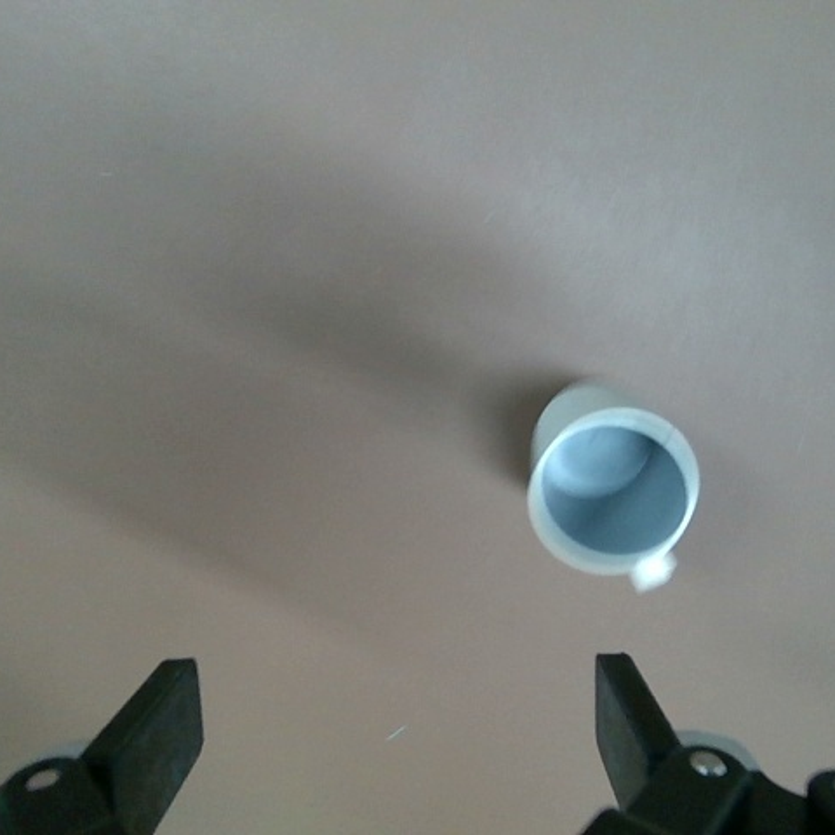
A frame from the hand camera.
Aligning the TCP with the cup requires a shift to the right.
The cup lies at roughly 42 centimetres from the camera.
